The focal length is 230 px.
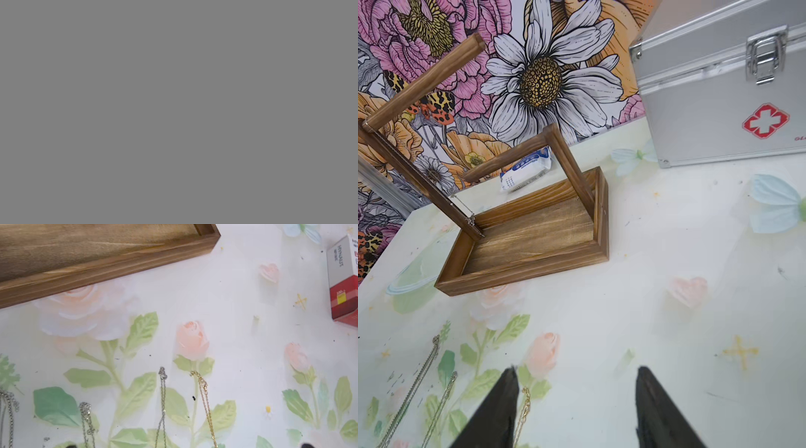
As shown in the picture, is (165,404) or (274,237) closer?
(165,404)

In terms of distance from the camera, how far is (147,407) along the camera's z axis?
26.7 centimetres

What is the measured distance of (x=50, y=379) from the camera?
252 mm

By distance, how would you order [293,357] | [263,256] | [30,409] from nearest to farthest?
1. [30,409]
2. [293,357]
3. [263,256]

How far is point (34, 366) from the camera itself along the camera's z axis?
0.824 feet

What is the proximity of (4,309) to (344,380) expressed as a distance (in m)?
0.452

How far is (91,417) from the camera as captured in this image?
0.251 metres

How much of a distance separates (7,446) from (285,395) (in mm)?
313

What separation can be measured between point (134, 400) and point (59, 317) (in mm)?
120

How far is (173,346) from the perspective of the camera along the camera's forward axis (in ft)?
0.965

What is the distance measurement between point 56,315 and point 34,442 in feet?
0.396

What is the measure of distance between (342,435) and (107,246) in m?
0.396

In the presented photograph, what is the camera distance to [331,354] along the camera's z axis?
35.5 cm

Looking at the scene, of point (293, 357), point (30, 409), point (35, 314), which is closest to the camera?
point (30, 409)

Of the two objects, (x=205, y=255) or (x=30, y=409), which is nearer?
(x=30, y=409)

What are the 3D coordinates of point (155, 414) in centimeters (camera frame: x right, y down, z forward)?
(-2.6, 8.1, 26.7)

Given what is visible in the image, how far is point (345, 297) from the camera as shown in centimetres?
36.0

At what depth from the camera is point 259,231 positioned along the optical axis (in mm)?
390

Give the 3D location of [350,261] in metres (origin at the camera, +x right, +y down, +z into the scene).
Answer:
(0.280, -0.115, 0.365)

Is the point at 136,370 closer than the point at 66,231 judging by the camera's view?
Yes

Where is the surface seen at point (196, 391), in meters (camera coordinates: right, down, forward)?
(0.021, 0.062, 0.286)

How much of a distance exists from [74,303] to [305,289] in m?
0.348

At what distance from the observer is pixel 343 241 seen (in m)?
0.386
